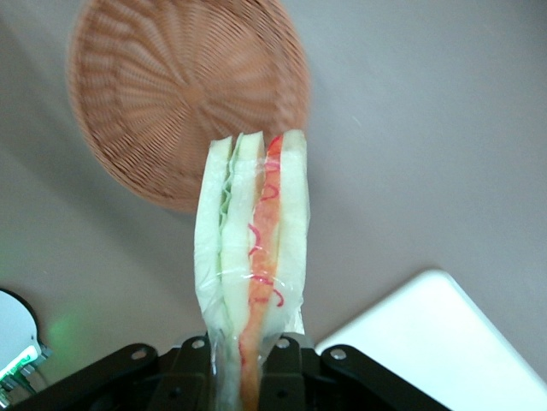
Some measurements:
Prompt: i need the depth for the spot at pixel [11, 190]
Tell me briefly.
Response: I'd estimate 0.52 m.

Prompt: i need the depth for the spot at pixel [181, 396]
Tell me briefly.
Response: I'd estimate 0.08 m.

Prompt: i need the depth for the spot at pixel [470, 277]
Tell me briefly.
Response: I'd estimate 0.50 m.

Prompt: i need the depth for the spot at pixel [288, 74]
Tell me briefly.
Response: I'd estimate 0.39 m.

